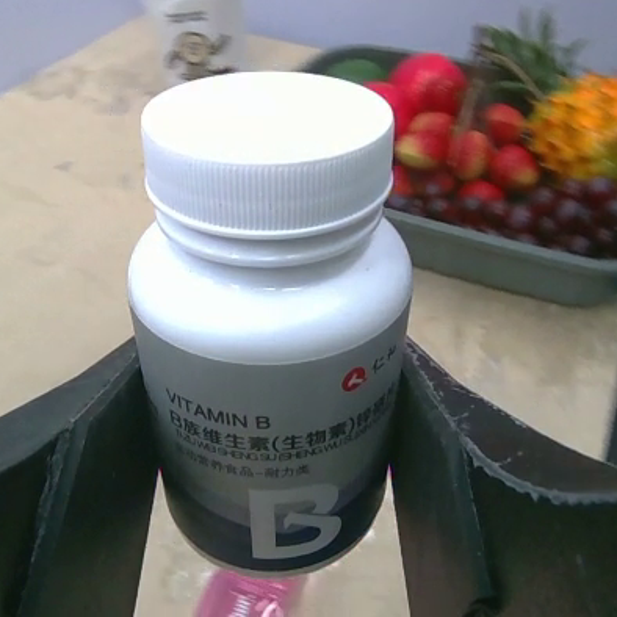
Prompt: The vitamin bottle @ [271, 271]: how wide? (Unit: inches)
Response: about 1.8 inches

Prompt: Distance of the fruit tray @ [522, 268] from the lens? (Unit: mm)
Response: about 432 millimeters

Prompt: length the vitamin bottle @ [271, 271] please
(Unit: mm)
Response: about 95 millimeters

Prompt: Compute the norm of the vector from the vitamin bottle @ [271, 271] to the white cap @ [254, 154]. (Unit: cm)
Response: about 1.7 centimeters

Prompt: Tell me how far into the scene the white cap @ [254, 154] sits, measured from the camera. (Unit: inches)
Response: about 3.2 inches

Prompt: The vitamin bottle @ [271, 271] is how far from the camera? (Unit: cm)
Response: about 8.7 centimeters

